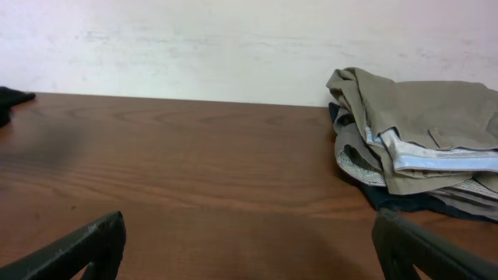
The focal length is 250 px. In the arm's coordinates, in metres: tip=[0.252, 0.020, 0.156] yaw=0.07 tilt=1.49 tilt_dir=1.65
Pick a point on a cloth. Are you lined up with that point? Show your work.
Cloth: at (441, 113)
Spot straight below the gripper: below the image
Offset right in the image ≈ 0.299 m
Offset up in the image ≈ 0.296 m
Image right, in the arm's axes = (cos(yaw), sin(yaw)) = (cos(0.07), sin(0.07)) = (0.998, 0.070)
Image up, in the arm's axes = (-sin(yaw), cos(yaw)) = (-0.070, 0.998)
Move = offset right × image right + offset up × image up = 0.299 × (0.998, 0.070) + 0.296 × (-0.070, 0.998) = (0.278, 0.316) m
New position = tip + move = (0.252, 0.020) + (0.278, 0.316) = (0.530, 0.336) m
Length of the move = √(0.278² + 0.316²) = 0.421 m
Lined up (within 0.02 m)? 0.421 ≥ 0.02, so no
